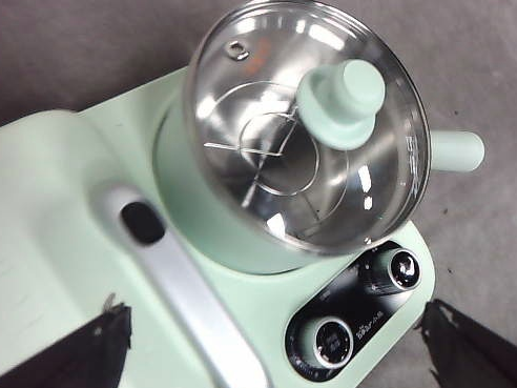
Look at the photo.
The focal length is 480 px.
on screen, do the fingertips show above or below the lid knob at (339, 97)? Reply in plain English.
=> The fingertips appear below the lid knob at (339, 97) in the picture.
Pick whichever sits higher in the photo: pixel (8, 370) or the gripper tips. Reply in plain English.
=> In the photo, the gripper tips appear higher than pixel (8, 370).
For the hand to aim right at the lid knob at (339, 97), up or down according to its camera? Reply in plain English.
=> Direction: up.
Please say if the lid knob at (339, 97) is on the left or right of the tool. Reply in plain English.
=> Right.
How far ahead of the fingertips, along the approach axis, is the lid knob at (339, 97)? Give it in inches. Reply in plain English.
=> Estimated 5.5 inches.
